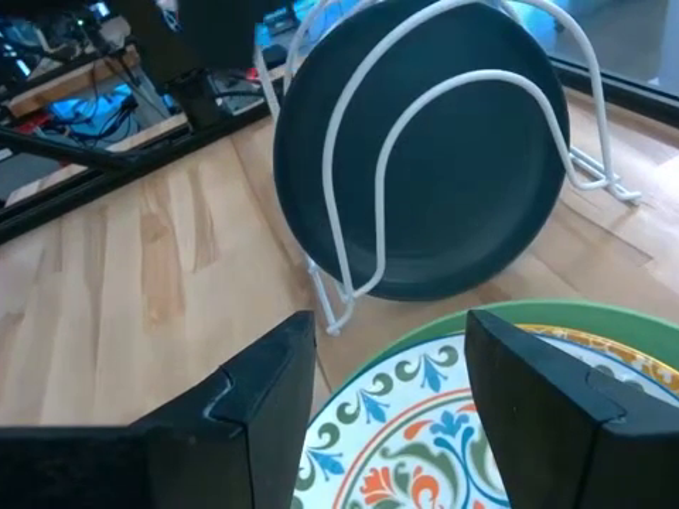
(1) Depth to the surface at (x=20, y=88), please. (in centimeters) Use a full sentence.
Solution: The distance between the lens and the surface at (x=20, y=88) is 172.7 cm.
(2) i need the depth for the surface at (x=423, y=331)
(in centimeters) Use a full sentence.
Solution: The surface at (x=423, y=331) appears at a camera distance of 26.6 cm.
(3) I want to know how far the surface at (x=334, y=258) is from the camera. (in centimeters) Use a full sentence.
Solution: The z-distance from the camera to the surface at (x=334, y=258) is 30.0 cm.
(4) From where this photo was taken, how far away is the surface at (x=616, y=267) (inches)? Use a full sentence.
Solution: The distance from the camera to the surface at (x=616, y=267) is 11.7 in.
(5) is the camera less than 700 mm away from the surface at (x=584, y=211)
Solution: Yep
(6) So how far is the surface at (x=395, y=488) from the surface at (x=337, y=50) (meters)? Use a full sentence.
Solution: A straight line from the surface at (x=395, y=488) to the surface at (x=337, y=50) would be 0.231 m long.
